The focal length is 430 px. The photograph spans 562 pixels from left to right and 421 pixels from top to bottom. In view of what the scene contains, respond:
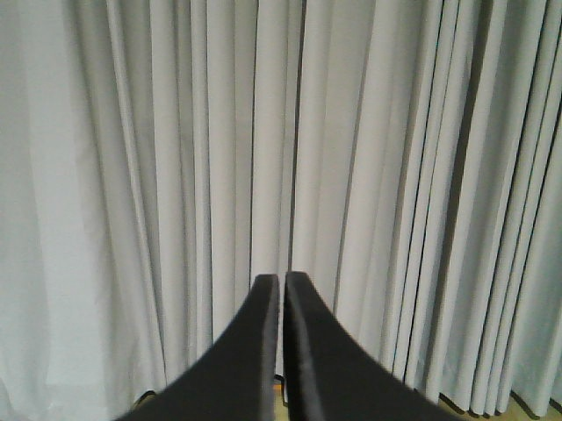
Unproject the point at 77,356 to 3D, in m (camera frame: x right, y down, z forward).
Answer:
(-0.517, 0.406, 1.104)

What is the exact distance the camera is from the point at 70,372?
3.646 ft

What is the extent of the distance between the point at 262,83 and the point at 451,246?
2.126 feet

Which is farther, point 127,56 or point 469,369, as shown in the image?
point 469,369

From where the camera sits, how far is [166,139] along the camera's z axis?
1.061m

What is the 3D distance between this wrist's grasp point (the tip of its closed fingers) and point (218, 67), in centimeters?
94.1

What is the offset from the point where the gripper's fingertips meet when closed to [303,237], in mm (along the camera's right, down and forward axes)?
(54, 81, 1032)

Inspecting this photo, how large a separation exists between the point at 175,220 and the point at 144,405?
1.119 meters

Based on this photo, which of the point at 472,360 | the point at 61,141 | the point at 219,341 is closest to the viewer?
the point at 219,341

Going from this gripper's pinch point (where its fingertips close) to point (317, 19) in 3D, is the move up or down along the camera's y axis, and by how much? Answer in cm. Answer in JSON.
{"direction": "up", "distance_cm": 42.1}

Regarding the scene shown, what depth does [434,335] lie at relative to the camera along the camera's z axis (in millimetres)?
1253

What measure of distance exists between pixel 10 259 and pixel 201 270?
45.0cm

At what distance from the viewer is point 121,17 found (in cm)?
99.0

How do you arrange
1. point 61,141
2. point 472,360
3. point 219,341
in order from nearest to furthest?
point 219,341, point 61,141, point 472,360

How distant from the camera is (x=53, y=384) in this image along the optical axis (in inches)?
43.79

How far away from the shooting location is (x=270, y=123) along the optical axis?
1047 mm

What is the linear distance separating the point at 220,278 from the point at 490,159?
77.8 centimetres

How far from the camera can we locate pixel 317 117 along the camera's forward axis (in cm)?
105.1

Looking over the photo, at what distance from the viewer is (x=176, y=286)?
121.4cm

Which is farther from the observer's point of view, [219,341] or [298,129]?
[298,129]

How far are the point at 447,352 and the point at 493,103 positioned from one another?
28.23 inches

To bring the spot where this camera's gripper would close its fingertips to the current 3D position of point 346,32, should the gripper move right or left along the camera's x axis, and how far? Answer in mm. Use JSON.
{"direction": "right", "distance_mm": 148}

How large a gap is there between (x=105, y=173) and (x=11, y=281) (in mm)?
333

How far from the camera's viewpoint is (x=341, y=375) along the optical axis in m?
0.071

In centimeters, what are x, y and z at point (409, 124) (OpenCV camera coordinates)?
(31.8, -17.8, 110.0)

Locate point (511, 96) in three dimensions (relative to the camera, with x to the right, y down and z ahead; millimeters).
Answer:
(550, -241, 1062)

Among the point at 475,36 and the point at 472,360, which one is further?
the point at 472,360
